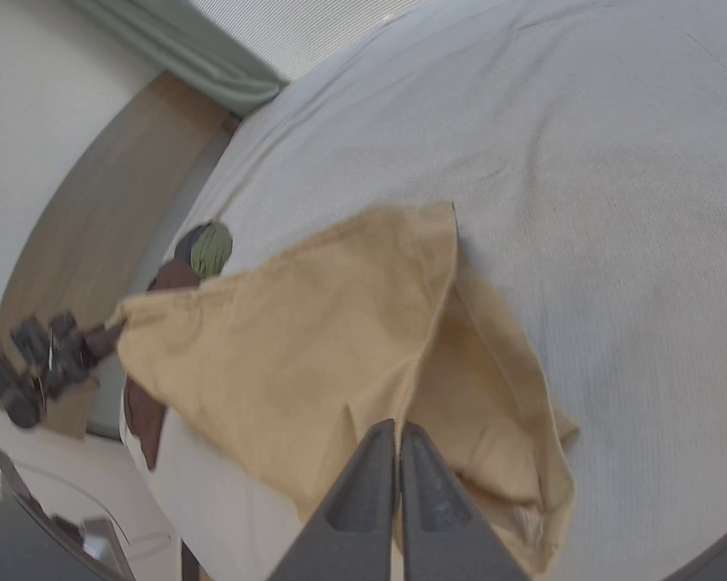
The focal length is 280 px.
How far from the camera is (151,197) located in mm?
880

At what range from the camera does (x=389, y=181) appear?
0.274 m

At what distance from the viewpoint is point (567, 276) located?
0.135 metres

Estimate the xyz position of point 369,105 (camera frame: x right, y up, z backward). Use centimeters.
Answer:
(0.3, 30.4, -39.9)

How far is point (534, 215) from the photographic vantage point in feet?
0.529

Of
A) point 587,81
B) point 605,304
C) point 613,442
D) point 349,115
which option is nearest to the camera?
point 613,442

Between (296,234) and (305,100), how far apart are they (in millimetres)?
554

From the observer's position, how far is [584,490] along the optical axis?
0.295 feet

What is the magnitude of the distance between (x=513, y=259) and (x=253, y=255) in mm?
367

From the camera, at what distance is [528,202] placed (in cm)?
16.7

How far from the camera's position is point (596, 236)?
0.129m

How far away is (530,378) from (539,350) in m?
0.031

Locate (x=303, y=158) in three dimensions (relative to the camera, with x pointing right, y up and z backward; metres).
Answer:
(-0.110, 0.231, -0.454)

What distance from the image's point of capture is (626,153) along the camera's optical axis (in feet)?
0.417

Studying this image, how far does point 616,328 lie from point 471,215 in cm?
12.7

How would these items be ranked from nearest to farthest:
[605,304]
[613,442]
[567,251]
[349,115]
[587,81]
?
[613,442] → [605,304] → [567,251] → [587,81] → [349,115]

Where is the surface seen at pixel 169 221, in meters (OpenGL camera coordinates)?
(-0.759, 0.258, -0.941)

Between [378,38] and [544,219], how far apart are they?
0.834 meters

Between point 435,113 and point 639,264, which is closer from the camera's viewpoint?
point 639,264

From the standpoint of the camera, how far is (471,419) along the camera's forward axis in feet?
0.386

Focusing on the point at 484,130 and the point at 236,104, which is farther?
the point at 236,104

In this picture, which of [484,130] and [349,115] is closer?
[484,130]

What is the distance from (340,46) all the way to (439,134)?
3.640ft
